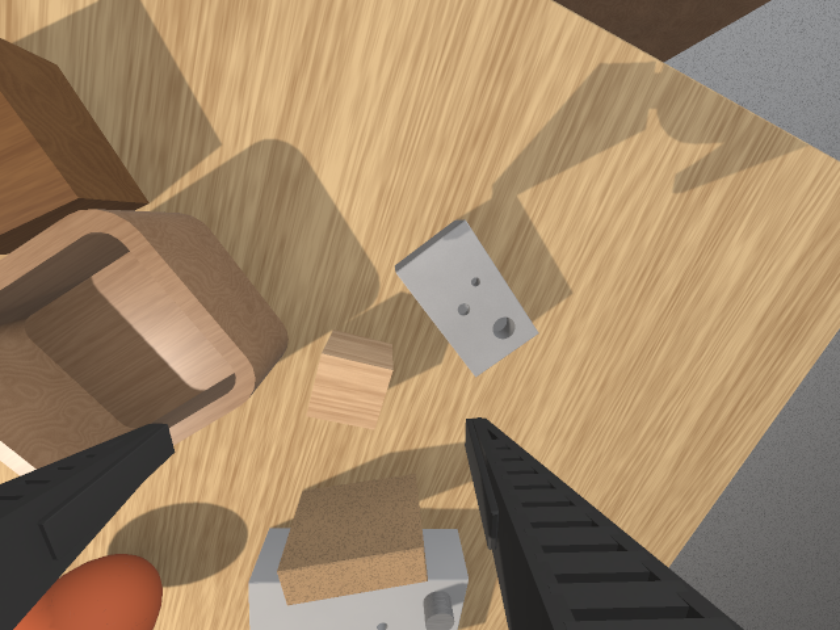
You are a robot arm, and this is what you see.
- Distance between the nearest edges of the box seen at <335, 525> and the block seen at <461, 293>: 10.1 cm
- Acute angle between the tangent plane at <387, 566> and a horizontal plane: 0°
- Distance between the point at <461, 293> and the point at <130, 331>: 19.5 cm
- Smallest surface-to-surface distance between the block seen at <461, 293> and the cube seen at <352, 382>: 3.3 cm
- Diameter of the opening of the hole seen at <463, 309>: 0.7 cm
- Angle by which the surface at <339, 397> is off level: 0°
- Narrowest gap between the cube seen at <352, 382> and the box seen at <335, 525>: 7.2 cm
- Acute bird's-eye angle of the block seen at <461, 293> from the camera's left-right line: 54°
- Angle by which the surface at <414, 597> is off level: 0°
